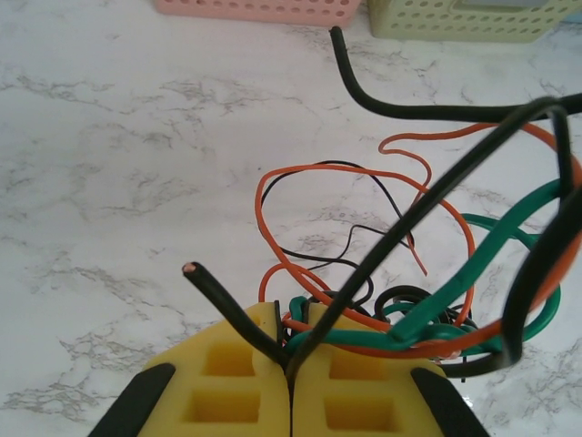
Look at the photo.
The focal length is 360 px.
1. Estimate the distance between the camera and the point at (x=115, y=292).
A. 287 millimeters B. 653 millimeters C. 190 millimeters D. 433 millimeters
A. 287 millimeters
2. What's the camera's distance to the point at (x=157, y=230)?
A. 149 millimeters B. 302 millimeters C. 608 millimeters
B. 302 millimeters
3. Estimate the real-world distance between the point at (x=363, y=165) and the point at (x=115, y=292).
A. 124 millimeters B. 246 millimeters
B. 246 millimeters
